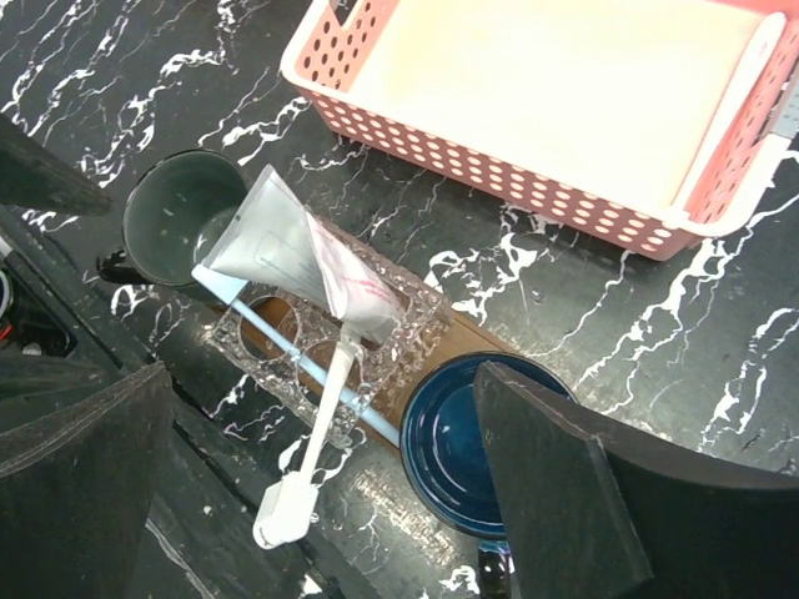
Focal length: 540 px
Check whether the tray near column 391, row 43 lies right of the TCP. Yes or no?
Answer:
yes
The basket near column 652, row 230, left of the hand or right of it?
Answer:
right
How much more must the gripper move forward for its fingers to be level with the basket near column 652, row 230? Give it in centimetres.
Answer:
14.7 centimetres
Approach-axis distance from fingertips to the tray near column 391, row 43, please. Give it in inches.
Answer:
14.4 inches
